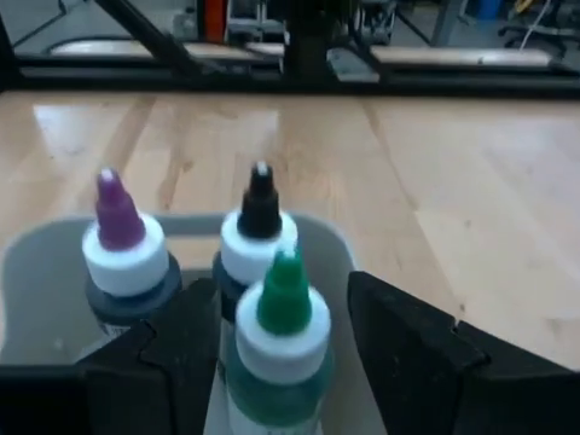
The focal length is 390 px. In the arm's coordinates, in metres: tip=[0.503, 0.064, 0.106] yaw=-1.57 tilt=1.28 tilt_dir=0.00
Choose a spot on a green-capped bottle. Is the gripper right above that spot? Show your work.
Green-capped bottle: pixel (279, 352)
Where the gripper would land: (286, 285)
Offset right in the image: about -0.002 m
Offset up in the image: about -0.014 m
Image right, in the arm's axes = (cos(yaw), sin(yaw)) = (cos(-1.57), sin(-1.57)) = (0.001, -1.000)
Image up, in the arm's axes = (-sin(yaw), cos(yaw)) = (1.000, 0.001)
Move = offset right * image right + offset up * image up = -0.002 * (0.001, -1.000) + (-0.014) * (1.000, 0.001) = (-0.014, 0.002) m
Goal = tip + move = (0.503, 0.064) + (-0.014, 0.002) = (0.489, 0.066) m
Distance to move = sqrt((-0.014)^2 + 0.002^2) = 0.014 m
Lined up (within 0.02 m)? 0.014 < 0.02, so yes
